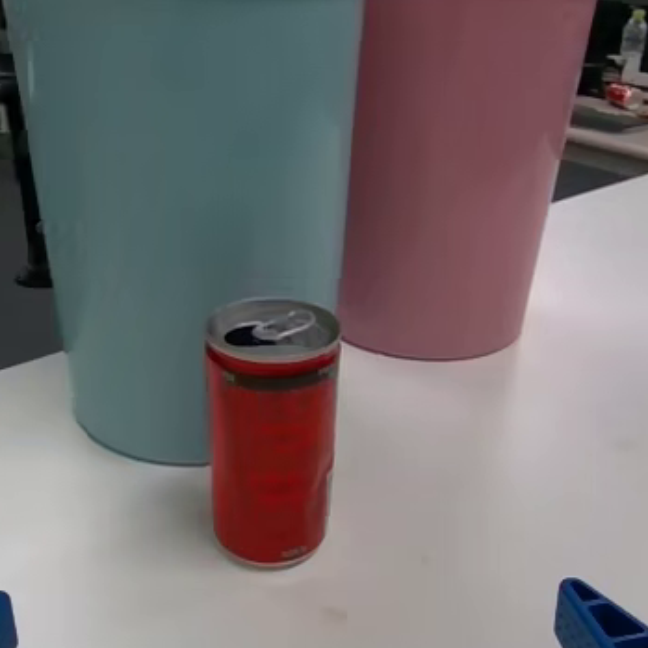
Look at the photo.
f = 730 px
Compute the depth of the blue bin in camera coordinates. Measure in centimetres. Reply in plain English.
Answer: In camera coordinates, the blue bin has a depth of 29.5 cm.
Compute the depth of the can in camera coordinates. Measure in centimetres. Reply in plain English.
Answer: In camera coordinates, the can has a depth of 27.3 cm.
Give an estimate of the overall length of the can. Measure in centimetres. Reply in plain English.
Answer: The maximum extent of the can is roughly 11.2 cm.
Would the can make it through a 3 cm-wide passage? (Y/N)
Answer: N
